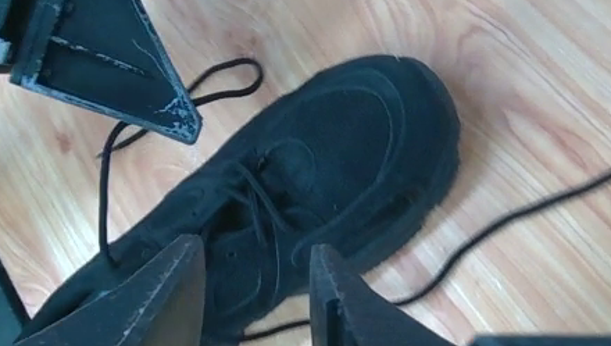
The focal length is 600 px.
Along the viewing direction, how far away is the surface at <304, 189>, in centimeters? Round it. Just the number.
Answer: 27
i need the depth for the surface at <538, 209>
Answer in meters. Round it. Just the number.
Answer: 0.29
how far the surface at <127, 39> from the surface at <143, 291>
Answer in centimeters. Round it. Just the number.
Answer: 19
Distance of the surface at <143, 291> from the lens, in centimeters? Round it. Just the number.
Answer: 11
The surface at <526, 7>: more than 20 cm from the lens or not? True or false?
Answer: True.
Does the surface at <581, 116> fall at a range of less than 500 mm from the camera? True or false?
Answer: True.
